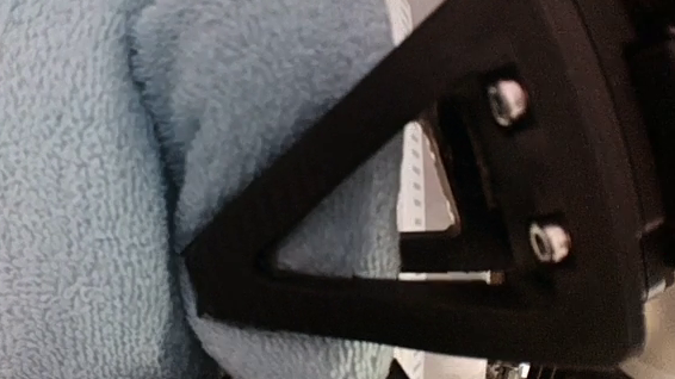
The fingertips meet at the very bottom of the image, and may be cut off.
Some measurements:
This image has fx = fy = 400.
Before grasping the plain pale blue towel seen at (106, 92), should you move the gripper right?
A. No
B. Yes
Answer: A.
